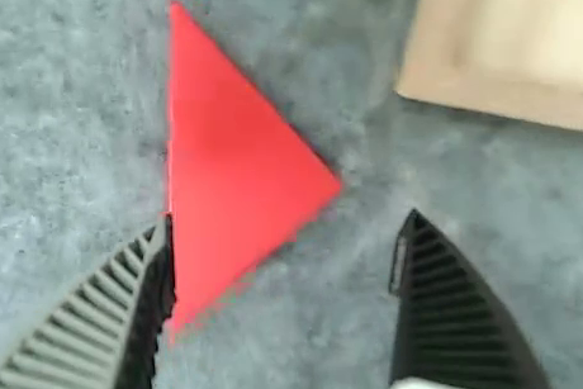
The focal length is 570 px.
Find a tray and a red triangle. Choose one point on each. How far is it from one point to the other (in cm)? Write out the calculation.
Tray: at (489, 77), depth ≈ 14.3 cm
Red triangle: at (231, 167), depth ≈ 15.4 cm
Offset across the image ≈ 6.8 cm
Depth offset = 15.4 - 14.3 = 1.1 cm
Total distance = √(offset across the image² + depth offset²) = √(6.8² + 1.1²) = 6.9 cm
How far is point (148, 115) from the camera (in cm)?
15.2
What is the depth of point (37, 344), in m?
0.089
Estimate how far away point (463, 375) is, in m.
0.083
